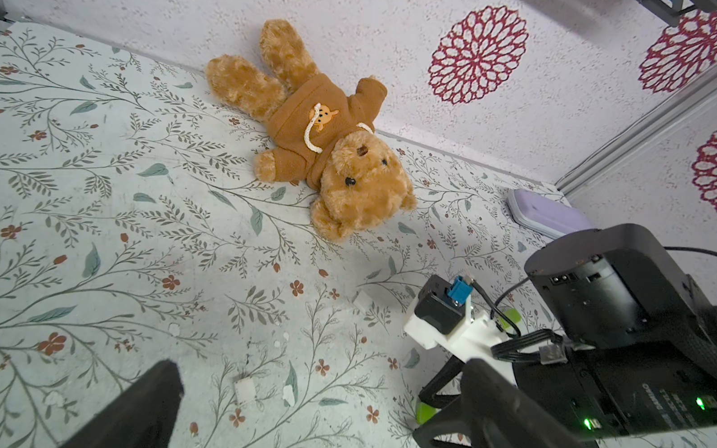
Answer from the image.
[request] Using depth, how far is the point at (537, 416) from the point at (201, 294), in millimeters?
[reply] about 292 millimeters
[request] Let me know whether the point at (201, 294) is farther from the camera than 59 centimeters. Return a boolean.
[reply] false
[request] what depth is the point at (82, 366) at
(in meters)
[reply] about 0.222 meters
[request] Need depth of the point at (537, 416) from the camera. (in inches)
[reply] about 2.9 inches
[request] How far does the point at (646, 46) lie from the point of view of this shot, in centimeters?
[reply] about 59.6 centimeters
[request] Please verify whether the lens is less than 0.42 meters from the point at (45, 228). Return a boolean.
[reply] true
